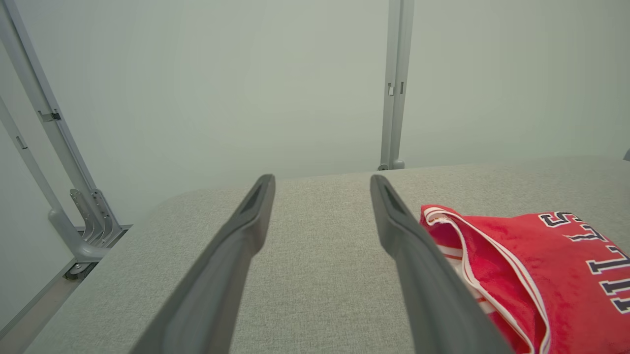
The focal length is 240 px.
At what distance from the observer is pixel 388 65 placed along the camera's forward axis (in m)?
0.692

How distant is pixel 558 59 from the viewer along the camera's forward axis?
71.0 cm

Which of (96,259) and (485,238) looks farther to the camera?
(96,259)

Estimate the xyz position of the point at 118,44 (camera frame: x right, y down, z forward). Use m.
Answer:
(-0.534, -0.335, 0.624)

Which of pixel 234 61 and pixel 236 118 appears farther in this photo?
pixel 236 118

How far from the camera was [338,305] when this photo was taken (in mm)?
242

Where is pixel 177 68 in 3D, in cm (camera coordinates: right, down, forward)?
(-38.6, -28.1, 65.9)

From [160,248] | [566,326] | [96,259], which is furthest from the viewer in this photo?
[96,259]

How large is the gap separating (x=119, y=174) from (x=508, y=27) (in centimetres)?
129.3

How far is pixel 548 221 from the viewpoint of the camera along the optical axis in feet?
0.850

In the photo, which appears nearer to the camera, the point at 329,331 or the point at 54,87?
the point at 329,331

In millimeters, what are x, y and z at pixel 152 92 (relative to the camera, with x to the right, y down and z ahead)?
(-475, -222, 682)

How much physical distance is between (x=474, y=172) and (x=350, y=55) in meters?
0.441

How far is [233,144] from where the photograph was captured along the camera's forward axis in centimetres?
76.5

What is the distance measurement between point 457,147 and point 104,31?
111.7 cm

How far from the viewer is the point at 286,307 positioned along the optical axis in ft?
0.800

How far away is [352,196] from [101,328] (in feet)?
1.176

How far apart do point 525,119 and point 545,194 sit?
0.565 metres

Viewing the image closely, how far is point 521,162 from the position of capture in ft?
1.659

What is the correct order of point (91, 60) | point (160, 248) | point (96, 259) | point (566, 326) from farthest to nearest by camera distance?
point (96, 259) > point (91, 60) > point (160, 248) > point (566, 326)

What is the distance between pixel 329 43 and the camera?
2.155 ft

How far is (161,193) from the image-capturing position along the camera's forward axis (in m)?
0.825

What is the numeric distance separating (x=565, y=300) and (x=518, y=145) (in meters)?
0.837
